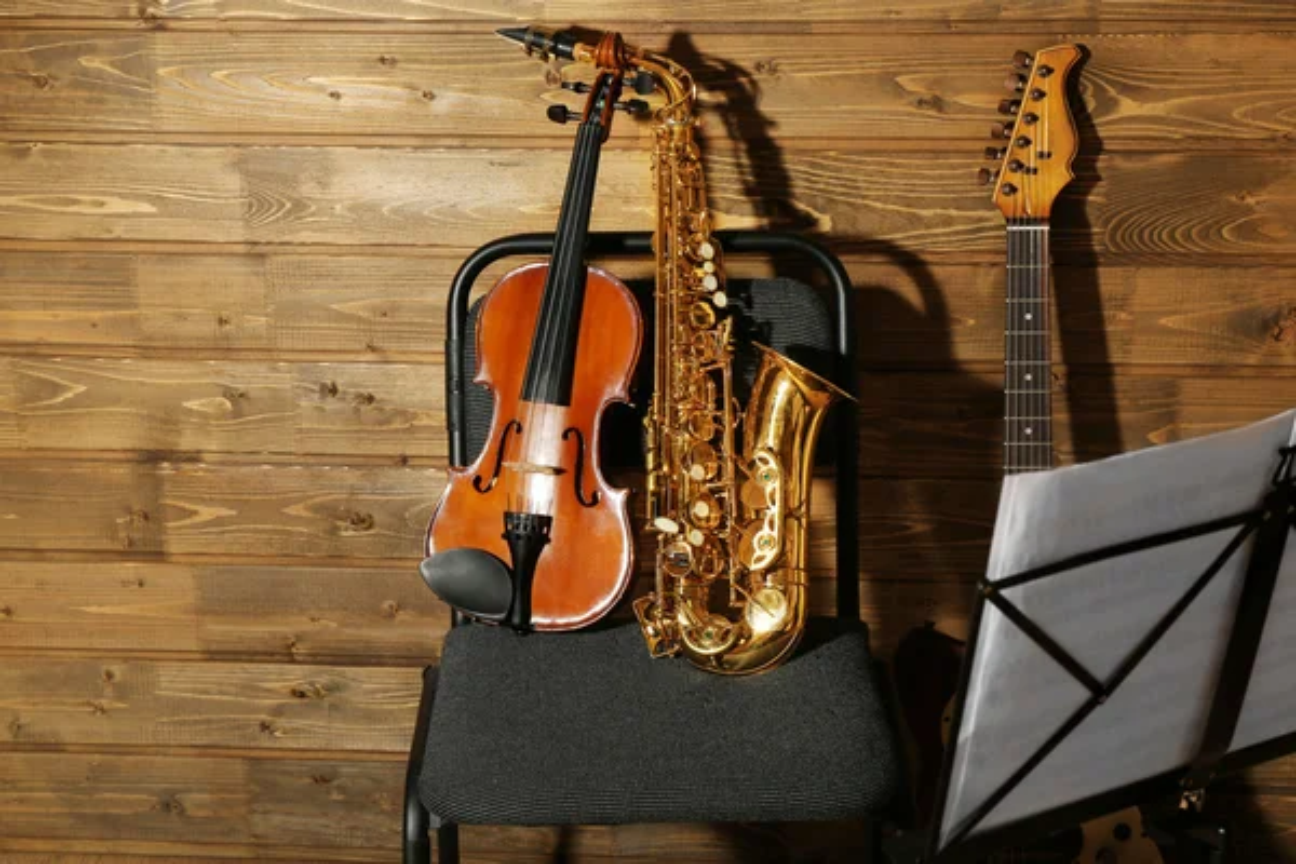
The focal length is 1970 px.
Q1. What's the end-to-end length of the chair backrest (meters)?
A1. 0.42 meters

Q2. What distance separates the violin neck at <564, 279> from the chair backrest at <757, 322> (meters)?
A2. 0.22 meters

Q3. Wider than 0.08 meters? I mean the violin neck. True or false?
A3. false

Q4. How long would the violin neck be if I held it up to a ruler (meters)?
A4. 0.28 meters

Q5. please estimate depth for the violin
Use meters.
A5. 1.94 meters

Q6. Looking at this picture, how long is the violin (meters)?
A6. 0.59 meters

